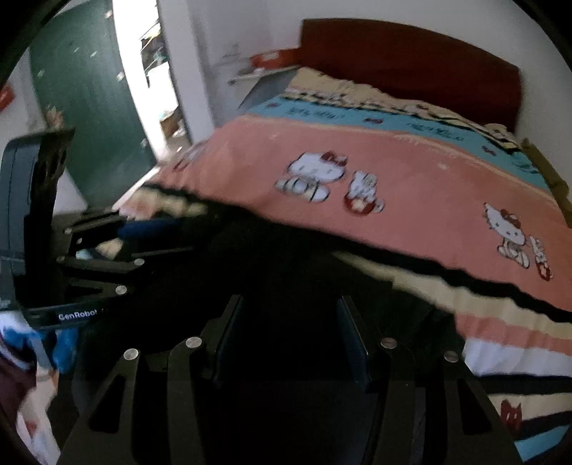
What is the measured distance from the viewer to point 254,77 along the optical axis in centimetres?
98.9

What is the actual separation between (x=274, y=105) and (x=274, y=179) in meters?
0.728

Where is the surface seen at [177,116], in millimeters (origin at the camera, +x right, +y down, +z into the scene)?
(-1342, -1506, 2027)

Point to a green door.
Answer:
(86, 107)

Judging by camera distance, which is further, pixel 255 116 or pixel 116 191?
pixel 116 191

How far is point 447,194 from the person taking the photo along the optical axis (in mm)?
443

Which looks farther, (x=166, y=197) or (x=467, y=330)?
(x=166, y=197)

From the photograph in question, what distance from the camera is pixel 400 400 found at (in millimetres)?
48

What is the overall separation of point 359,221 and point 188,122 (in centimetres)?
131.9

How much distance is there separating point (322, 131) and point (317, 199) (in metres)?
0.390

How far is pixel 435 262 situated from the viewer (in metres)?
0.328

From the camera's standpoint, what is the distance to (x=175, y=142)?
212.1cm

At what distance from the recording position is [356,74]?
1.002 meters

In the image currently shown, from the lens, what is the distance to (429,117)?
2.558 feet

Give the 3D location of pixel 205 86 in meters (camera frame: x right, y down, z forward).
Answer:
(-0.481, -0.883, 0.929)

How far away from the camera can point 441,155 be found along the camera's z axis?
0.566 m

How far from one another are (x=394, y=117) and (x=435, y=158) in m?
0.377

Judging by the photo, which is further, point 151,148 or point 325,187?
point 151,148
